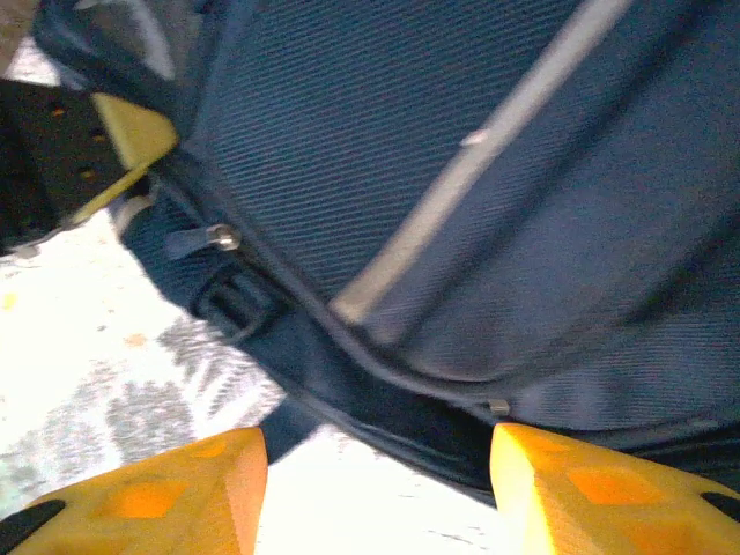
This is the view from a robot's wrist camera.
what depth is the small buckle at [231, 303] at
Report lengths in cm. Digits only.
=> 22.5
Check whether the end effector's approach axis comes within 3.3 cm of the small buckle at [231, 303].
=> No.
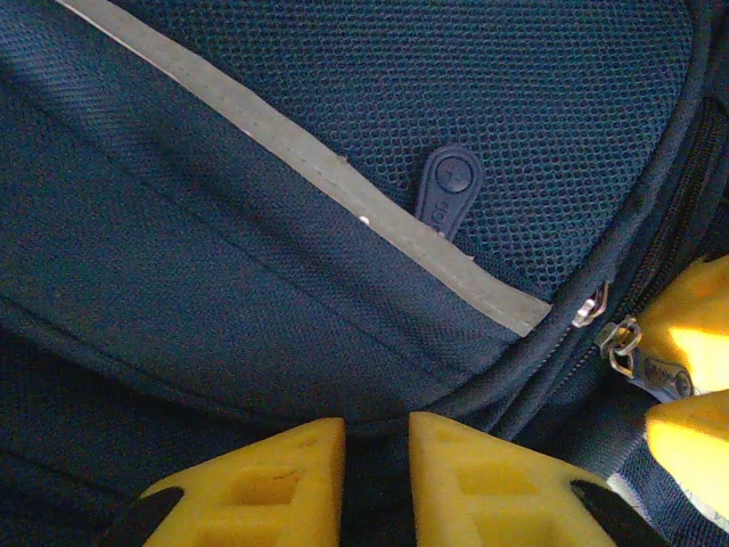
what depth is the student bag at [343, 92] at
Report lengths in cm. Digits only.
=> 9.0
Check whether the end effector's approach axis comes within 2.9 cm of the student bag at [343, 92].
=> No.
